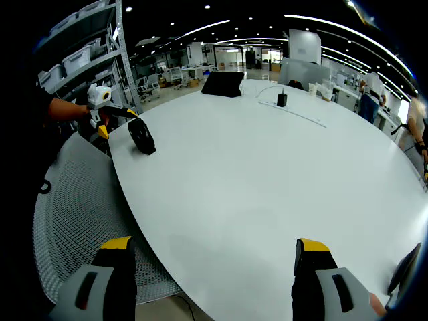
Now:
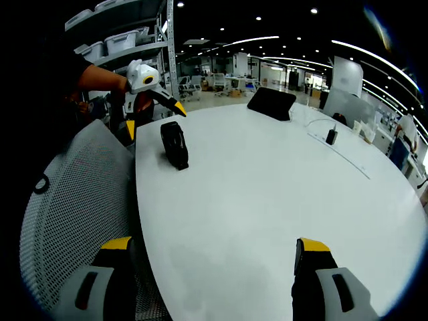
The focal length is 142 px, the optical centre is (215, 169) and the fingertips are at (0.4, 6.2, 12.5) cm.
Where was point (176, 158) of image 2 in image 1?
[144, 146]
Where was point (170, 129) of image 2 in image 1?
[135, 124]
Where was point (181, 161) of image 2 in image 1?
[149, 147]
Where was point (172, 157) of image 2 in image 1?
[141, 146]
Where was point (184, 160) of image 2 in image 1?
[152, 146]
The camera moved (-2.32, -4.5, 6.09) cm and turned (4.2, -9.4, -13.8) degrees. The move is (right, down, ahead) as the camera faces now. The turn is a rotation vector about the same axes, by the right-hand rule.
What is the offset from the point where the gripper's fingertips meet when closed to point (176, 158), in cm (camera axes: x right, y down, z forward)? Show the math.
Same point in image 1: (144, 146)
Lens distortion: too large to triangulate
Depth: about 29.6 cm
Right of the camera: about -8.4 cm
Down from the camera: about -2.4 cm
From the fingertips = (right, down, depth) - fingertips = (-8.4, -2.4, 29.6) - (0.4, 6.2, 12.5) = (-8.8, -8.6, 17.1) cm
Between the fingers? no
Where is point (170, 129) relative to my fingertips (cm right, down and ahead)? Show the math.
Same point in image 1: (135, 124)
Lens distortion: too large to triangulate
Depth: about 29.1 cm
Right of the camera: about -9.9 cm
Down from the camera: about -8.7 cm
From the fingertips = (right, down, depth) - fingertips = (-9.9, -8.7, 29.1) - (0.4, 6.2, 12.5) = (-10.3, -14.9, 16.6) cm
Between the fingers? no
